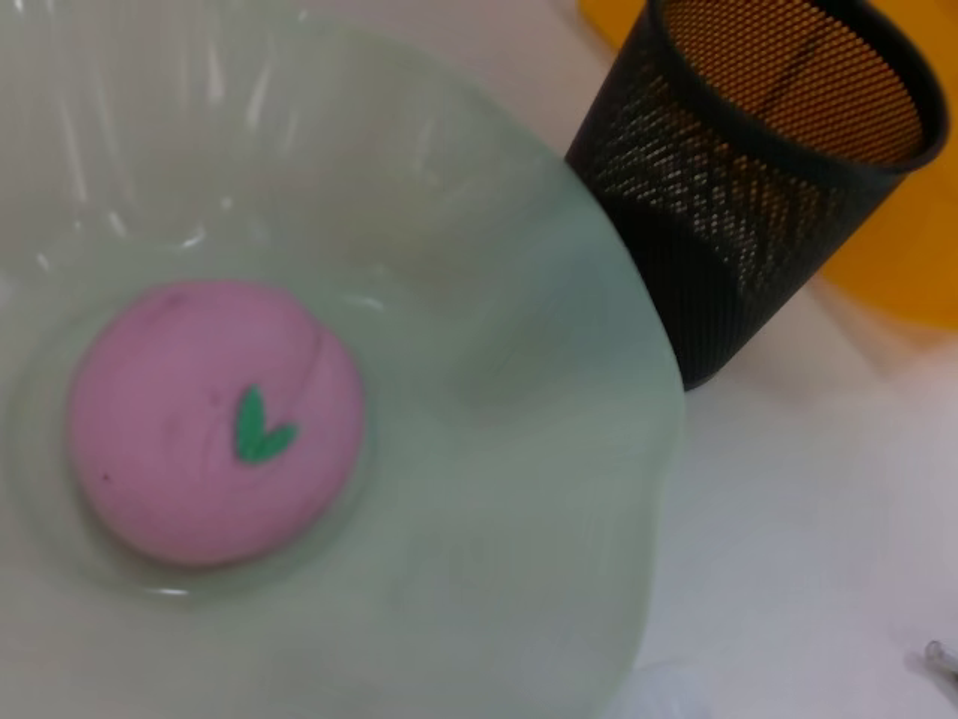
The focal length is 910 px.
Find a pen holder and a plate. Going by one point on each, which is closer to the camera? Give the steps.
Pen holder: at (750, 128), depth ≈ 20.6 cm
Plate: at (187, 141), depth ≈ 26.1 cm
Comparison: 20.6 < 26.1
Closer to the camera: pen holder
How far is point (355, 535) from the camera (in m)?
0.235
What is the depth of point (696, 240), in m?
0.239
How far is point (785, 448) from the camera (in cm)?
29.6
